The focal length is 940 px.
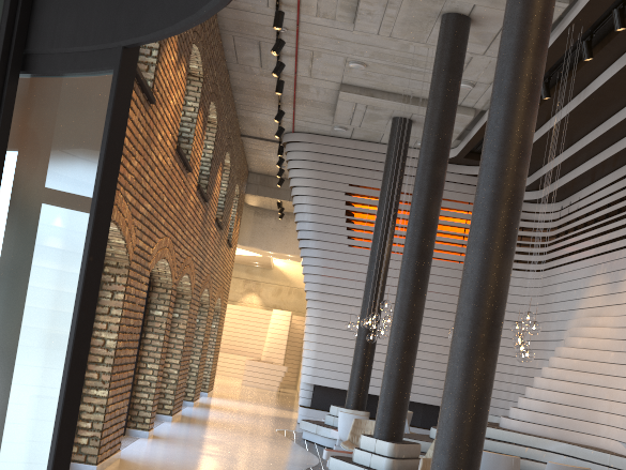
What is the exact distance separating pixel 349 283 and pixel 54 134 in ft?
56.4

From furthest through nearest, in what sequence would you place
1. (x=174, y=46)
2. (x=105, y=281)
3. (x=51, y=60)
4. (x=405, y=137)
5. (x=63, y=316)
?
(x=405, y=137) → (x=174, y=46) → (x=105, y=281) → (x=51, y=60) → (x=63, y=316)

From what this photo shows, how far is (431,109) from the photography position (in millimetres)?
11773

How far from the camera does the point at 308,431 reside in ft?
55.1

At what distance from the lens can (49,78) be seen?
3.09m

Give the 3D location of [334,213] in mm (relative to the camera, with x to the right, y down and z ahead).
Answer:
(462, -441, 20209)

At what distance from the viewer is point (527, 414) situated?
14297 mm

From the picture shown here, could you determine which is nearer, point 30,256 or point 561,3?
point 30,256

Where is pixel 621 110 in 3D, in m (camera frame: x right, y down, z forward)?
(4.42, -1.77, 13.60)

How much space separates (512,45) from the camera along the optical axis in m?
7.31

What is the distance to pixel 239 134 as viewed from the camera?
21.3 metres

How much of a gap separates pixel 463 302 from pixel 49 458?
4.81 metres

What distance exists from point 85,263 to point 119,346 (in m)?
7.49

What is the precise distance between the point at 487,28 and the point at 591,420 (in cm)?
577

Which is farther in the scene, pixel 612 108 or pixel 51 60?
pixel 612 108

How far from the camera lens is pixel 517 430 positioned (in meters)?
14.3

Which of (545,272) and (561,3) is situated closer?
(561,3)

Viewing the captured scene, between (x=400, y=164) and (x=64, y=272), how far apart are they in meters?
14.5

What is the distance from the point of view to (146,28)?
8.97 ft

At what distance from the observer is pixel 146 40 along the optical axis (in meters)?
2.74

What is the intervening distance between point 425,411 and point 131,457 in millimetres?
9792

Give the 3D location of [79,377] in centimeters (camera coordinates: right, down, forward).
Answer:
(-68, 42, 276)

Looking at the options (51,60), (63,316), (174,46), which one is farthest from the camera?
(174,46)
